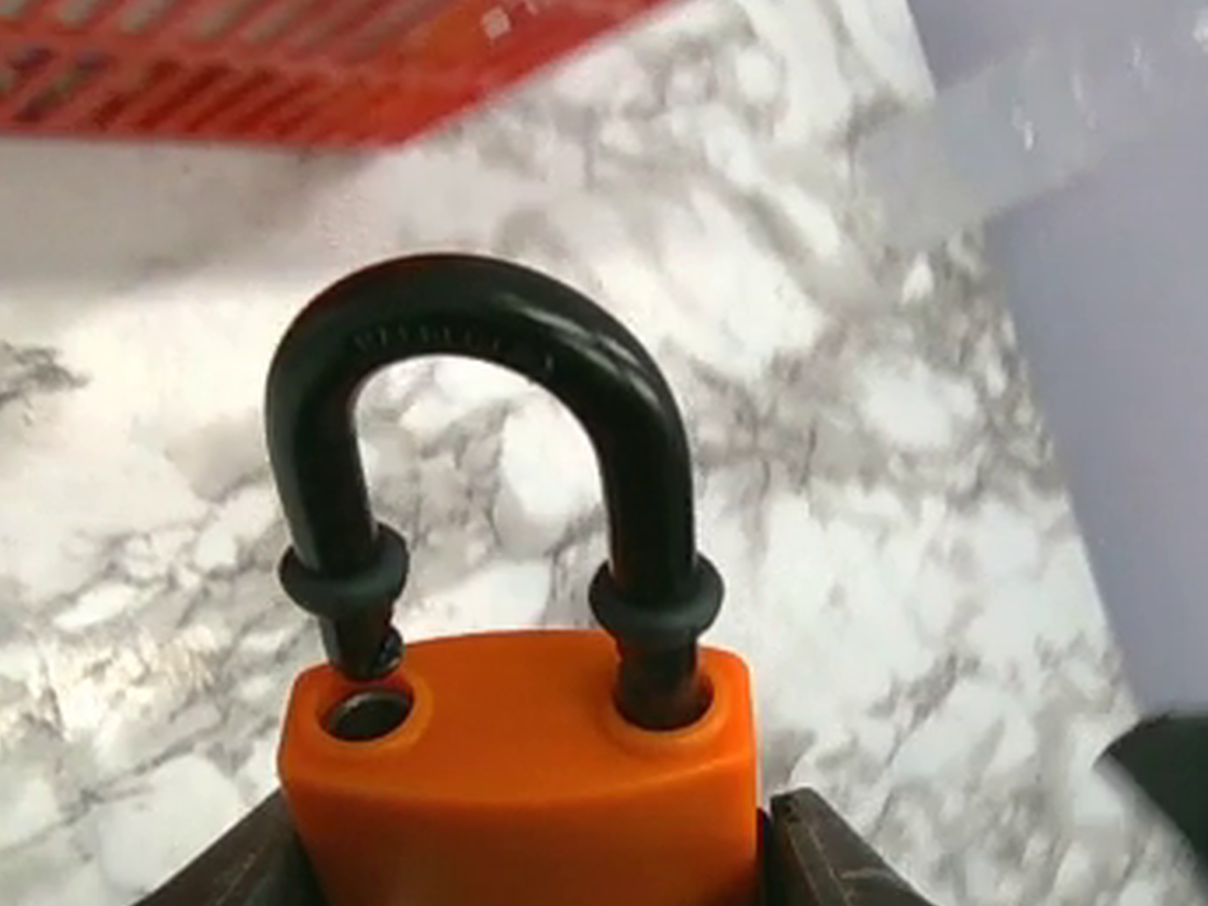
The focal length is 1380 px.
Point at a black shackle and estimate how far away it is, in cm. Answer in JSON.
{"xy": [512, 316], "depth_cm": 9.2}
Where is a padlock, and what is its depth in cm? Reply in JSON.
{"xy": [526, 820], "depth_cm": 11.4}
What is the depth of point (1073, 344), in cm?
77.9
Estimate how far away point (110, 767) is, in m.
0.336
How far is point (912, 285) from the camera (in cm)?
68.6
